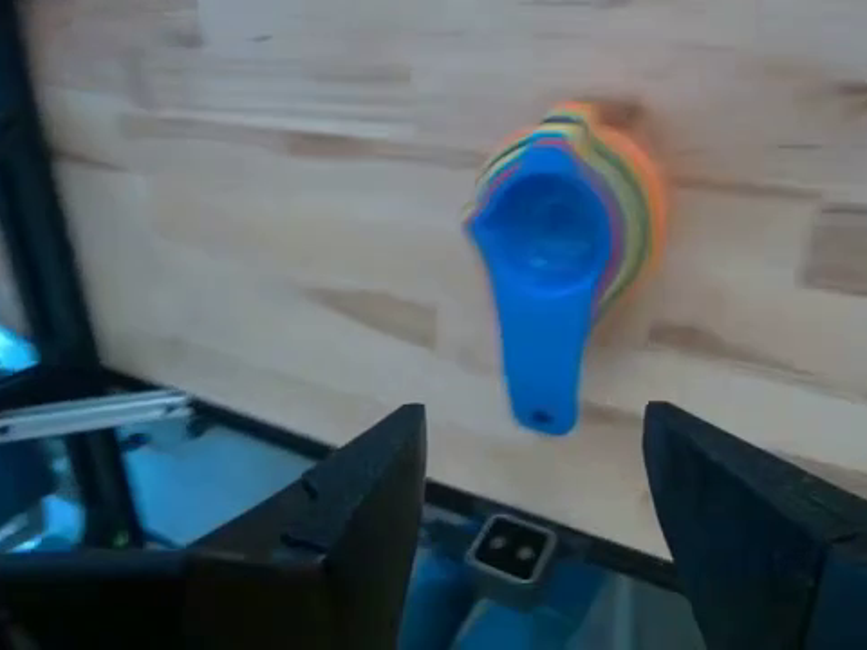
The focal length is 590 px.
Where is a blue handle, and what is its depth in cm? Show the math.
Pixel: (540, 232)
Edge pixels: (522, 152), (577, 382)
Size in pixels = sqrt((577 - 522)^2 + (382 - 152)^2) = 236 px
Real size: about 10.1 cm
Depth = focal length * real size / size in pixels = 590 * 10.1 / 236 = 25.2 cm
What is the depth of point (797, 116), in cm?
24.8
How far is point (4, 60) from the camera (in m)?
0.425
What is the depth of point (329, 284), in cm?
39.0
